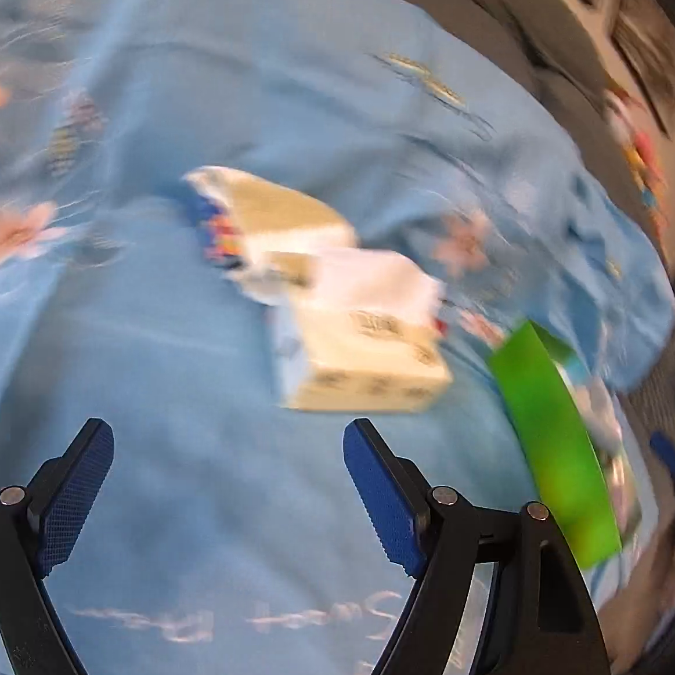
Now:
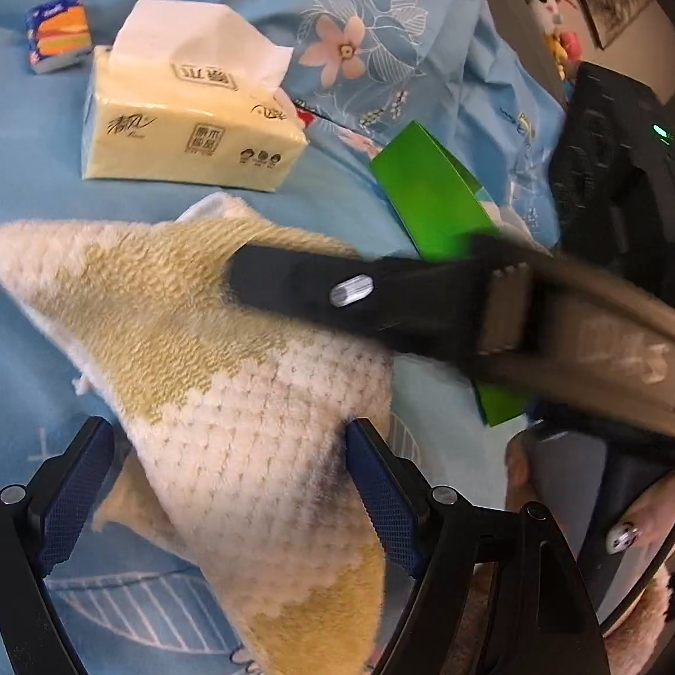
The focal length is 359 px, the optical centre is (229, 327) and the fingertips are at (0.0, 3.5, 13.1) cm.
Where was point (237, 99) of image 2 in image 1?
[404, 350]
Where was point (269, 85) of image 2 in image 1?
[422, 322]
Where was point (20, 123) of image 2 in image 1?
[214, 334]
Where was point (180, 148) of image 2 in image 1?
[360, 392]
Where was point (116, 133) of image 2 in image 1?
[319, 386]
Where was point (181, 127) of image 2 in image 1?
[365, 381]
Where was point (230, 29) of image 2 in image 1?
[397, 277]
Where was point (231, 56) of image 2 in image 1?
[395, 299]
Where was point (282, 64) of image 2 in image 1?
[432, 297]
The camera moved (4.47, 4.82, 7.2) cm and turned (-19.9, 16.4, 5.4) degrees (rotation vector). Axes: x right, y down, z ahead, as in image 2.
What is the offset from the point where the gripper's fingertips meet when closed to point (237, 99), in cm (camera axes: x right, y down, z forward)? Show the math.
Same point in image 1: (404, 350)
Lens distortion: too large to triangulate
Estimated depth ≈ 16.3 cm
Right of the camera ≈ 0.4 cm
Down from the camera ≈ -12.1 cm
From the fingertips = (right, down, depth) − fingertips = (0.4, -12.1, 16.3) − (0.0, 3.5, 13.1) = (0.4, -15.6, 3.2) cm
Between the fingers? no
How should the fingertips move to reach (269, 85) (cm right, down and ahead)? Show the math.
Same point in image 1: (422, 322)
Lens distortion: too large to triangulate
Estimated depth ≈ 19.2 cm
Right of the camera ≈ 2.6 cm
Down from the camera ≈ -15.6 cm
From the fingertips = (right, down, depth) − fingertips = (2.6, -15.6, 19.2) − (0.0, 3.5, 13.1) = (2.6, -19.1, 6.1) cm
Between the fingers? no
